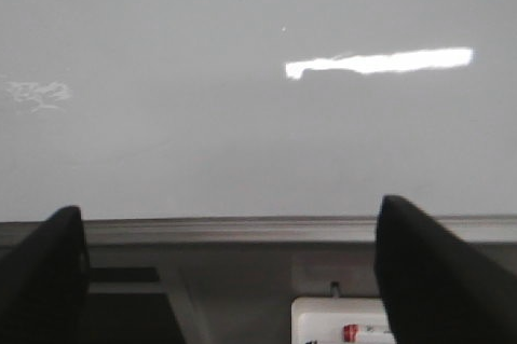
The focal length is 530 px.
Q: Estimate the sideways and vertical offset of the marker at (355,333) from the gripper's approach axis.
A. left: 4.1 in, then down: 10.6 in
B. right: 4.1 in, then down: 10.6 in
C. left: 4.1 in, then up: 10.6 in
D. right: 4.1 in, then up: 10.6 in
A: B
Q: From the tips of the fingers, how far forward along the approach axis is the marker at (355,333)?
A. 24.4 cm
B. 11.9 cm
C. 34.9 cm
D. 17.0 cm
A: A
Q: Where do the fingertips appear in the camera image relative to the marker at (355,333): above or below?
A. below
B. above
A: B
